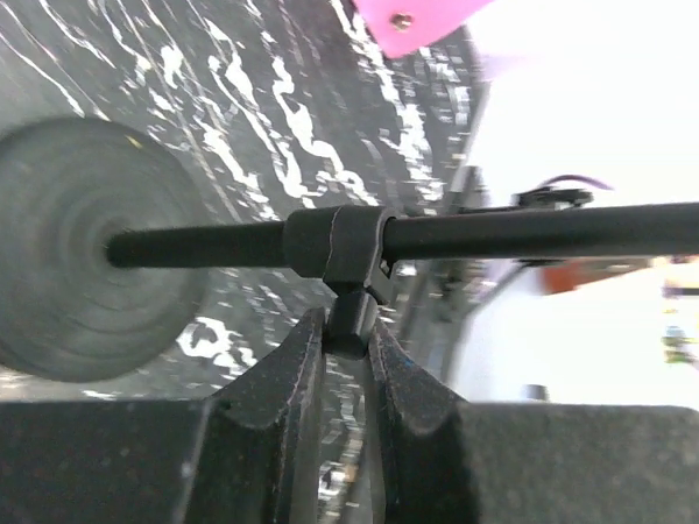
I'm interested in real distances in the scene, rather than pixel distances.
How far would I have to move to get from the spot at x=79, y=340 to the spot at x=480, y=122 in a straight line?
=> about 595 mm
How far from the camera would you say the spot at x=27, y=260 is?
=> about 188 mm
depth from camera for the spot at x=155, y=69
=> about 240 mm
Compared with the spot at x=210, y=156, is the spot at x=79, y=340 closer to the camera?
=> yes
